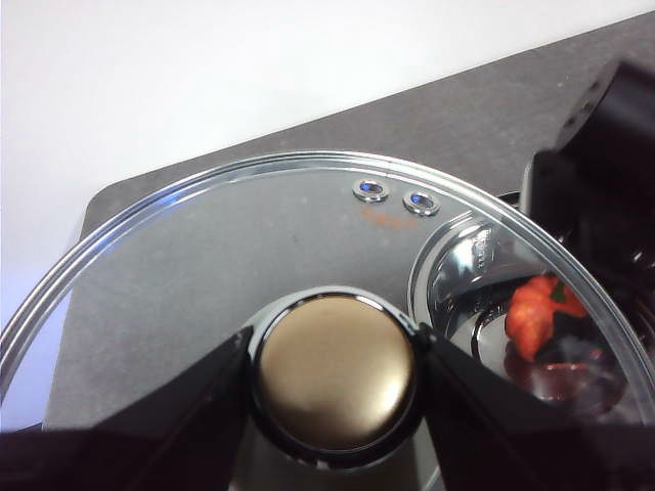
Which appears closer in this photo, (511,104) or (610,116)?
(610,116)

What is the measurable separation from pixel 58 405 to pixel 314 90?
23.60 inches

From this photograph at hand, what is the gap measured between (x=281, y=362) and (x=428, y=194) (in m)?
0.108

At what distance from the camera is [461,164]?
701 millimetres

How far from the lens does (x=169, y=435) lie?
3.03 inches

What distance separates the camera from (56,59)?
0.689 meters

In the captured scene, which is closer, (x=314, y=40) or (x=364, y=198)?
(x=364, y=198)

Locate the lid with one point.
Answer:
(205,257)

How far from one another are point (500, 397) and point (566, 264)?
10.7 centimetres

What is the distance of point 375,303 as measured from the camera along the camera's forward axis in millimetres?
112

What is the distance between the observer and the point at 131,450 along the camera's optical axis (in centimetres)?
6.6

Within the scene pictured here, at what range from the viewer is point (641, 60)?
0.778 meters

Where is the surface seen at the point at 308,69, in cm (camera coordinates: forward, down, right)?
(77.9, -29.6, -4.5)

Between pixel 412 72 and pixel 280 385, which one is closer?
pixel 280 385

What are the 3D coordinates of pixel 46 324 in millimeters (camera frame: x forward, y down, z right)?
(173, 29, -107)

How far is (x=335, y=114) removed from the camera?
0.868 meters

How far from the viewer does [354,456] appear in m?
0.098

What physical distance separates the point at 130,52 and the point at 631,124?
0.697 meters
